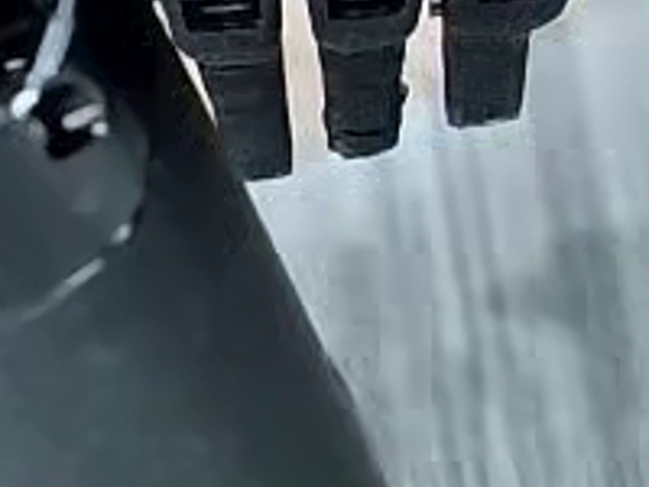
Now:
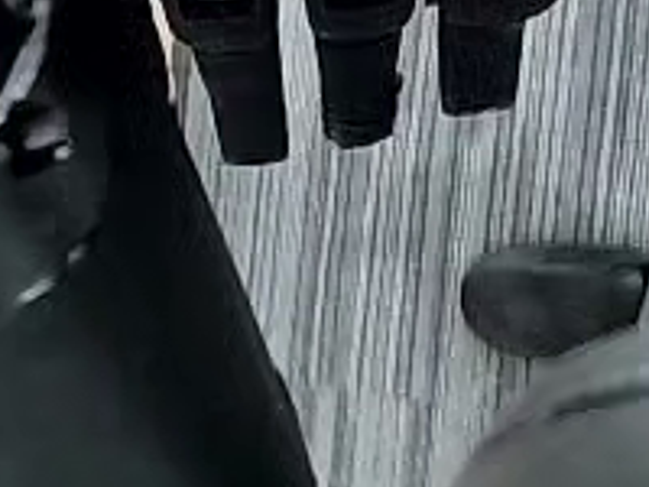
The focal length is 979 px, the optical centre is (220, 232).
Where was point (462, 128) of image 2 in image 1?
[469, 408]
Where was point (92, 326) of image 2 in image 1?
on the gripper
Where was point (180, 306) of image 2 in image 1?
on the gripper
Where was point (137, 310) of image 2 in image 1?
on the gripper
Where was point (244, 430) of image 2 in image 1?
on the gripper
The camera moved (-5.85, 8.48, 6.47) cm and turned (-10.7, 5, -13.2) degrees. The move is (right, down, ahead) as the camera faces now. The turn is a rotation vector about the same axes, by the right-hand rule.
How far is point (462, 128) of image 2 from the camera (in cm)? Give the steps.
Match in image 1: (469, 408)
Lens distortion: small
Without the rotation = (469, 408) rotated by (10.7, -5, 13.2) degrees = (352, 264)
Disparity in y = 264 − 128 = 136 px
Pixels from centre = 264 − 232 = 32 px
Depth = (focal length × move down − pixels from centre × move ahead) / disparity = (979 × 8.48 − 32 × 6.47) / 136 = (8301.92 − 207.04) / 136 = 8094.88 / 136 = 59.5 cm
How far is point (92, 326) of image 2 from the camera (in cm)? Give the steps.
Match in image 1: it moves with the camera, so can't triangulate
Estimated depth ≈ 6.2 cm
